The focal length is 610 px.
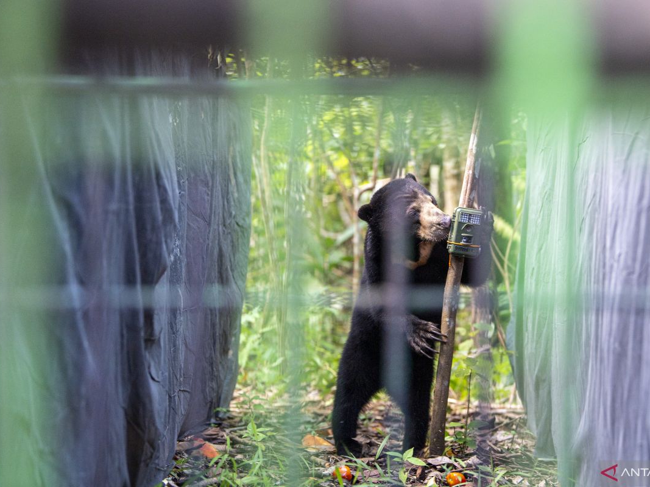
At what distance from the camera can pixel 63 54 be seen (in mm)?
1487

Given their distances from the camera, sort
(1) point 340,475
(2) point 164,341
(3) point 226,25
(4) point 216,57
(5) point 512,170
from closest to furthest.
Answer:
(3) point 226,25 → (4) point 216,57 → (2) point 164,341 → (1) point 340,475 → (5) point 512,170

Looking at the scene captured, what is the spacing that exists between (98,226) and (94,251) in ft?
0.24

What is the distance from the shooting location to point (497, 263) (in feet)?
13.4

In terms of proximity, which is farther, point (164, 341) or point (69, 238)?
point (164, 341)

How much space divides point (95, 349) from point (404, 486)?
138cm

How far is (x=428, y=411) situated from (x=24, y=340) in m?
2.18

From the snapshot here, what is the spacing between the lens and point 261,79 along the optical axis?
66.1 inches

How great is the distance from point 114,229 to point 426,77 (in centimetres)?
100

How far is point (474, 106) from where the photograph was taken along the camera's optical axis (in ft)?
6.44

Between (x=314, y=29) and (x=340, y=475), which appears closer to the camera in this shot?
(x=314, y=29)

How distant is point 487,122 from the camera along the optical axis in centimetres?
245

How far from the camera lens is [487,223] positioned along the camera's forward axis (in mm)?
2881

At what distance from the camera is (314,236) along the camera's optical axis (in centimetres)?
546

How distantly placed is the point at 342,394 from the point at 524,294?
1.13 m

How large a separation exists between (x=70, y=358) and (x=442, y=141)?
3.34 metres

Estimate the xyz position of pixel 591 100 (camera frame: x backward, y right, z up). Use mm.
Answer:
(-1600, 704, 377)

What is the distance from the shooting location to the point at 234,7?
1296mm

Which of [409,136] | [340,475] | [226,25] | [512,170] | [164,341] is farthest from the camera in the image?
[512,170]

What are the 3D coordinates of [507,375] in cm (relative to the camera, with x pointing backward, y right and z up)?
(-424, 128, -92)

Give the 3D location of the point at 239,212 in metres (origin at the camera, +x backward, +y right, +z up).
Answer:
(-3.41, -0.48, 0.17)

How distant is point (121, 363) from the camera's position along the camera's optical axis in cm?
187

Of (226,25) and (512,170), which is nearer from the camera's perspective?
(226,25)
